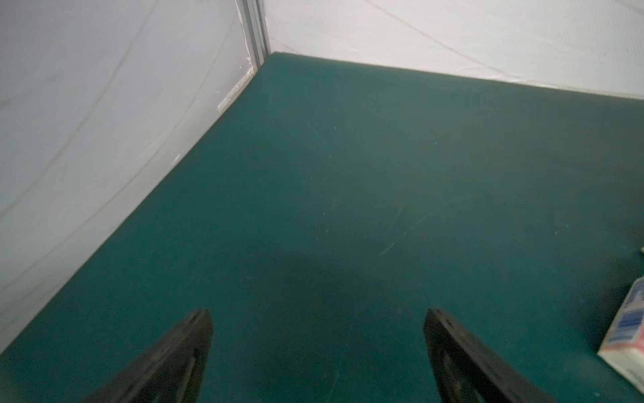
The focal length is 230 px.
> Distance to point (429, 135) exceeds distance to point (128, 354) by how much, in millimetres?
118 mm
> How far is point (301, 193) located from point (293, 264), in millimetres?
69 mm
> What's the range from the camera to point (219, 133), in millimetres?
289 mm
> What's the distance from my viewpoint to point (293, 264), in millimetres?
185 mm
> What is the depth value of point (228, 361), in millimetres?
149 mm
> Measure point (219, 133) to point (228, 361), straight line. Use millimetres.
236 mm
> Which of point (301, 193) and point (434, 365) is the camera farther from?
Point (301, 193)
